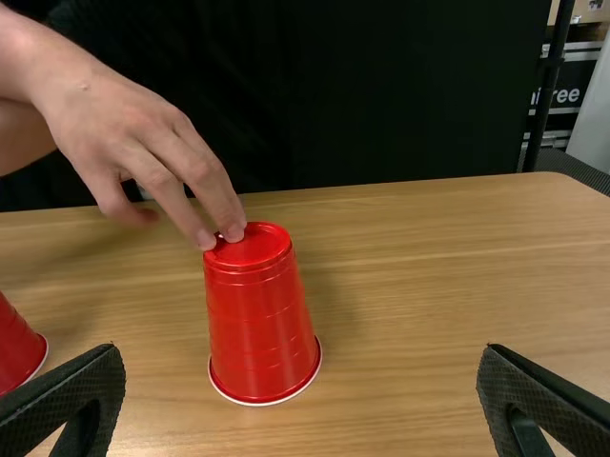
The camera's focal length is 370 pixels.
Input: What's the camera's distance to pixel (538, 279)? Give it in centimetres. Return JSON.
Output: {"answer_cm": 38.5}
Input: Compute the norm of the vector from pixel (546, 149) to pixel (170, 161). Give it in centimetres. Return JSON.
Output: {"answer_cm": 253.3}
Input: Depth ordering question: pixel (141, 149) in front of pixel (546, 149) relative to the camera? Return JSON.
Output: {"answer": true}
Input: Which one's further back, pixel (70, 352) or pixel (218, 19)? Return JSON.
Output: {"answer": "pixel (218, 19)"}
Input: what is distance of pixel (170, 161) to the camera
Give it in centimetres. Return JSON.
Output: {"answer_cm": 24.2}
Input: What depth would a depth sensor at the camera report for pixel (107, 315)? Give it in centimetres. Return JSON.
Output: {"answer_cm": 37.9}
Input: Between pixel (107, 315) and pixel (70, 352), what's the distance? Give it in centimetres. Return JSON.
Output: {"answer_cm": 5.1}
